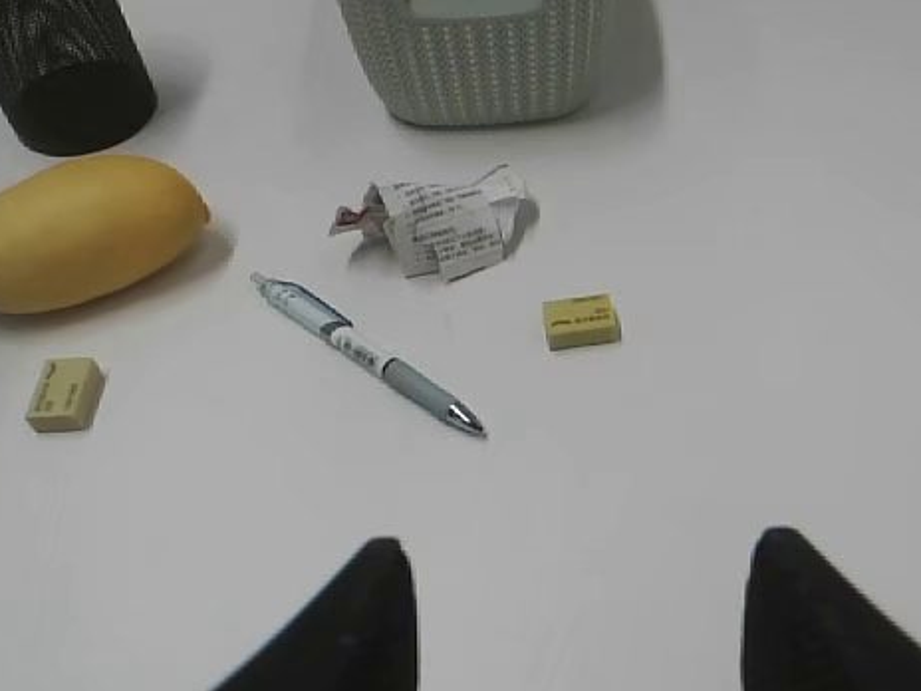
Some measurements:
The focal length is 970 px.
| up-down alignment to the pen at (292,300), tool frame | down 7.1 cm |
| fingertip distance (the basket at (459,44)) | 42.4 cm |
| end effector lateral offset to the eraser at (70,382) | left 21.5 cm |
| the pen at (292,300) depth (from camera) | 45.4 cm |
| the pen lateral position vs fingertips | left 12.9 cm |
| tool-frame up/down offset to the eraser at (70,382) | down 9.3 cm |
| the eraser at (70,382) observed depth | 42.2 cm |
